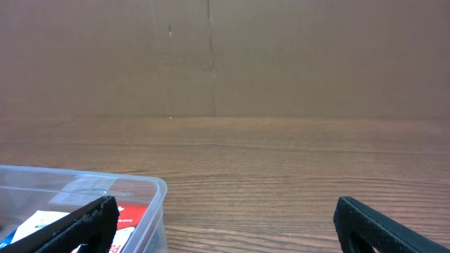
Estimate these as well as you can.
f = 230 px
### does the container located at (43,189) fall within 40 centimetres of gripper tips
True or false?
true

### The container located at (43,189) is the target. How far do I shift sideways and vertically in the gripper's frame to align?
23.4 centimetres left / 12.5 centimetres down

